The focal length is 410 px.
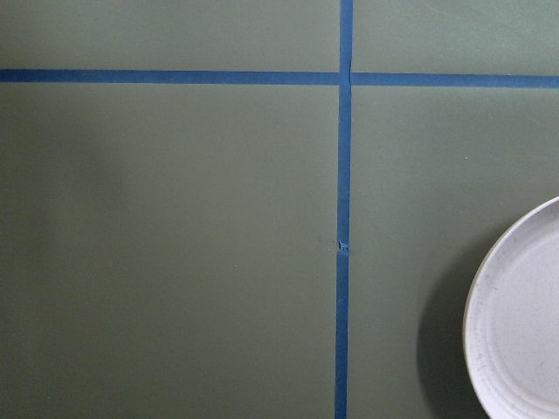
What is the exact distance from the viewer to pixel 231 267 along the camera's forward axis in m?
0.328

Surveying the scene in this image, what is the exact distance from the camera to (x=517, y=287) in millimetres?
332

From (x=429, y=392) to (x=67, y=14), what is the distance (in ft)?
1.380

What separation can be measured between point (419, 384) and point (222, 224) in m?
0.212

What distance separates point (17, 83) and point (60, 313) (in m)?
0.184

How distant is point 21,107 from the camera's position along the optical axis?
31.4 cm

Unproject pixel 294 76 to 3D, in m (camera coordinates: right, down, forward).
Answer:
(0.012, -0.106, 0.319)

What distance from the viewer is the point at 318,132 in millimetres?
323

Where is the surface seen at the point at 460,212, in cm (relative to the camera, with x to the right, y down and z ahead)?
(14.7, 0.1, 33.1)

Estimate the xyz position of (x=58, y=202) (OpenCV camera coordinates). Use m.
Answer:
(-0.174, -0.007, 0.320)

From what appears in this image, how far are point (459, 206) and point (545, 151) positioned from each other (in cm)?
8.3

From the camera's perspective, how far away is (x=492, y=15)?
32.0 centimetres

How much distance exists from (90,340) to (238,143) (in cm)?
19.9

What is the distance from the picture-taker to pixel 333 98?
0.321 m

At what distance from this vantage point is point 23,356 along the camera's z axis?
0.328m

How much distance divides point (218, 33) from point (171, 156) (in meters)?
0.102

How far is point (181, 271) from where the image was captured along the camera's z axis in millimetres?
327

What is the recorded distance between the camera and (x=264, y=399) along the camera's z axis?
0.337 metres
